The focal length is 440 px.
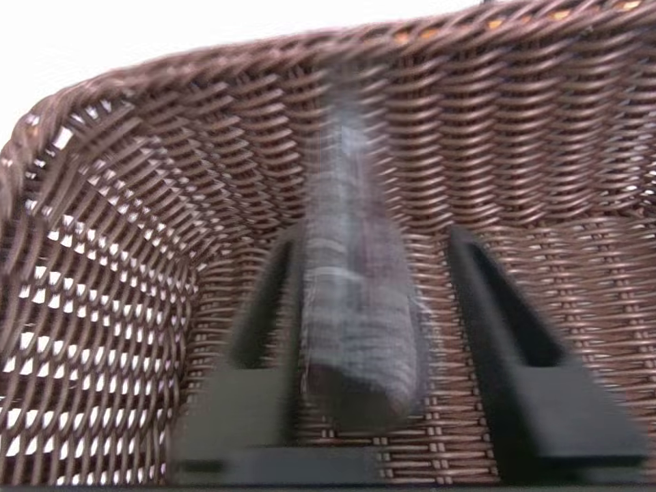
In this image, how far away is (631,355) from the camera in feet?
0.595

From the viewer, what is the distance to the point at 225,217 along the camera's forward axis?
22.9 centimetres

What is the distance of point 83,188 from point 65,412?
0.085 meters

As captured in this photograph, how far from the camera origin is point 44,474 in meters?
0.146

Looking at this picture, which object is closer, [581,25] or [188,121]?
[581,25]

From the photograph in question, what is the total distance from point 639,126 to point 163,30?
36.6cm

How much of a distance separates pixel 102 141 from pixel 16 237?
0.168ft

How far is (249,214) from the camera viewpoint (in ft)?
0.738

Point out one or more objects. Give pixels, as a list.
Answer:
- dark tapered pouch (355, 307)

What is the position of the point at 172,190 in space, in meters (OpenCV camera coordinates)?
(-0.072, -0.026, 0.208)

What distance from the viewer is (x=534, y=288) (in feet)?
0.672

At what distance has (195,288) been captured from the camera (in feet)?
0.771

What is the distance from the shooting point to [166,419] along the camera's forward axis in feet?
0.651

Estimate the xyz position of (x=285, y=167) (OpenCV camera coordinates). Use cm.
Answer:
(-1.9, -3.5, 19.8)

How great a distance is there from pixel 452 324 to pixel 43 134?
0.186 m

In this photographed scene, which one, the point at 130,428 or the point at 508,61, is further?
the point at 130,428

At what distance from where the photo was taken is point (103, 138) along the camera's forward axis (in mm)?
181

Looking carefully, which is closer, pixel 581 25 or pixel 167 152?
pixel 581 25
